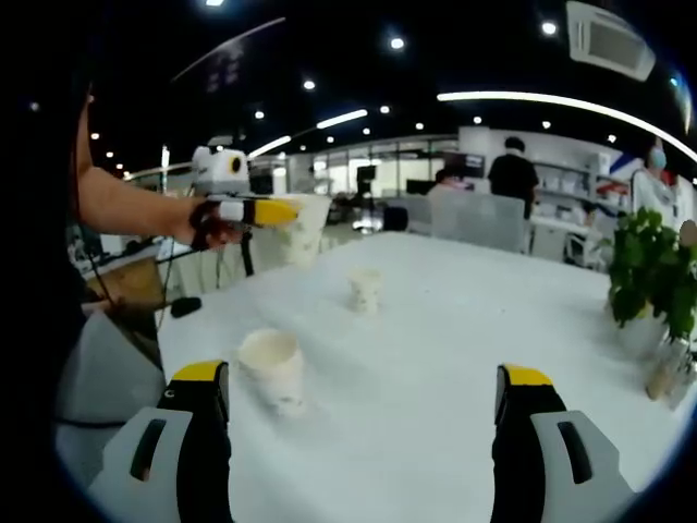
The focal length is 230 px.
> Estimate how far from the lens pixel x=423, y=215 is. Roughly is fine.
It's 2.45 metres away.
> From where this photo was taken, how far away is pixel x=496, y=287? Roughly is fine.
About 0.58 metres.
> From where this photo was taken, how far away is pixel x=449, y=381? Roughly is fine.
Close to 0.29 metres.
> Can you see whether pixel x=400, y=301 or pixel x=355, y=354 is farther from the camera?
Pixel x=400, y=301, by depth.
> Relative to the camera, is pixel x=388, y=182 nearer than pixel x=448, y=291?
No.
